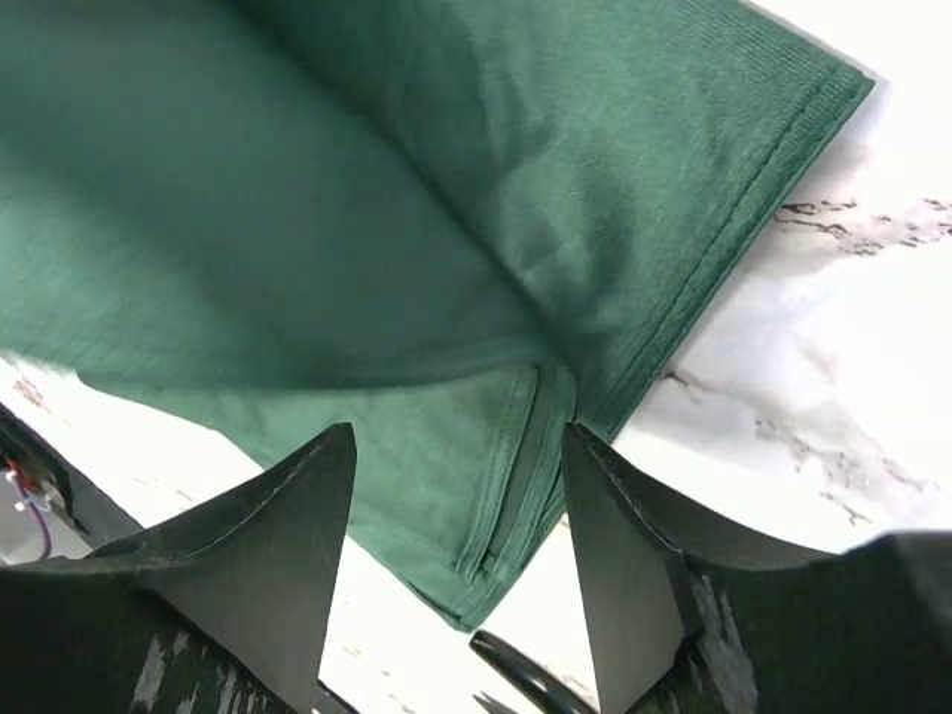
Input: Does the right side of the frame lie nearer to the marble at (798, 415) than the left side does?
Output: yes
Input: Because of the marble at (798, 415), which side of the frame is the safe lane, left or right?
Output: left
